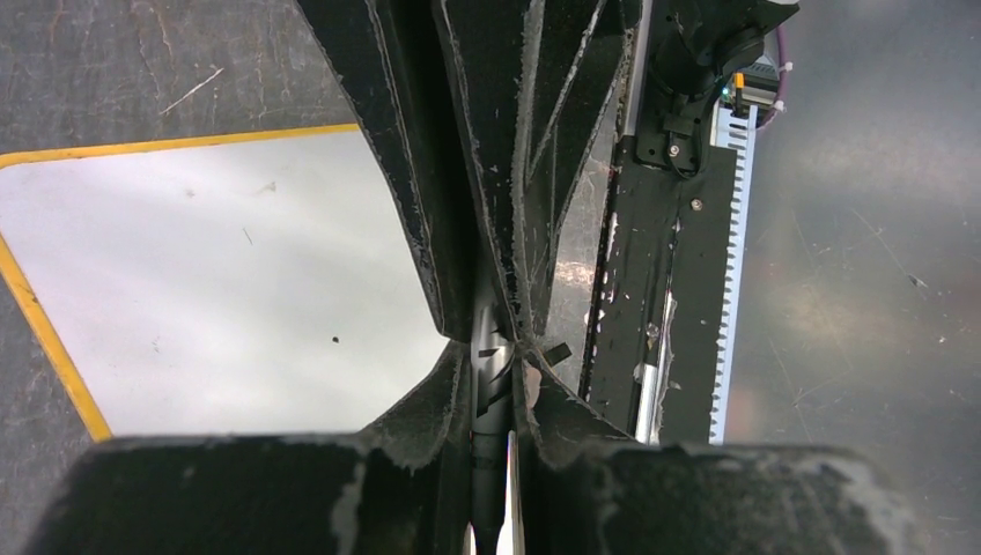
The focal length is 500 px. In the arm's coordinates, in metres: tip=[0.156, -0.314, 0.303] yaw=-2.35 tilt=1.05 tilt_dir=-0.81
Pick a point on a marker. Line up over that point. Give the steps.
Marker: pixel (488, 348)
Going straight down, the gripper lands at: (491, 341)
Error right in the image ≈ -0.003 m
Error up in the image ≈ -0.003 m
Image right, in the arm's axes = (cos(yaw), sin(yaw)) = (cos(-2.35), sin(-2.35)) = (-0.703, -0.711)
Image up, in the arm's axes = (-sin(yaw), cos(yaw)) = (0.711, -0.703)
Move = error right × image right + error up × image up = -0.003 × (-0.703, -0.711) + (-0.003) × (0.711, -0.703) = (0.000, 0.004) m
Target = tip + move = (0.156, -0.314) + (0.000, 0.004) = (0.156, -0.310) m
Length of the move = √(0.000² + 0.004²) = 0.004 m
Lined up before moving (within 0.02 m)? 0.004 < 0.02, so yes
